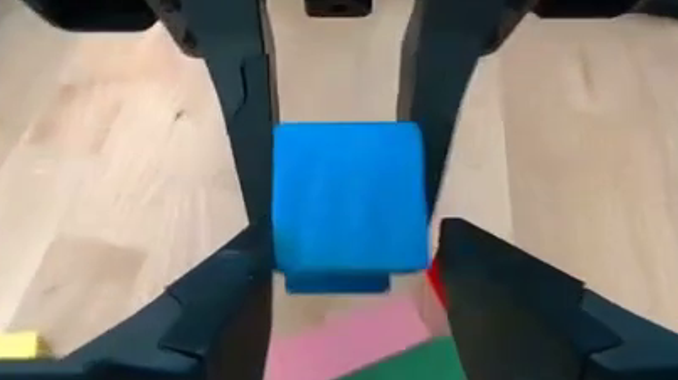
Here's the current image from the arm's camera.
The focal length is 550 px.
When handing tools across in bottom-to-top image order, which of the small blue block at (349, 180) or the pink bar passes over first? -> The pink bar
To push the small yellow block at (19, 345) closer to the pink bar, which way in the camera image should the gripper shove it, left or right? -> Right
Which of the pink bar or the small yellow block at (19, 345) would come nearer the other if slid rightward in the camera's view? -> The small yellow block
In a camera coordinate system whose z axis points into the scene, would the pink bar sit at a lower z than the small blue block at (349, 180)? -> No
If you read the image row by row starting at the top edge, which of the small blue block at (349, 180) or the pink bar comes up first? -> The small blue block
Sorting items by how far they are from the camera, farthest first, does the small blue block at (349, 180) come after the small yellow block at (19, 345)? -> Yes
